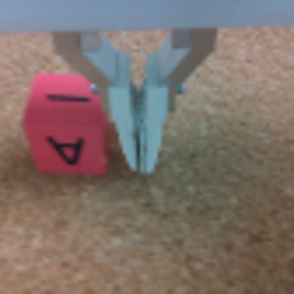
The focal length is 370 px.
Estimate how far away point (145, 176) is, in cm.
19.0
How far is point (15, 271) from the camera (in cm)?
15.7
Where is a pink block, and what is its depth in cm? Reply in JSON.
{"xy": [64, 124], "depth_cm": 16.2}
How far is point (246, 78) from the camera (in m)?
0.243
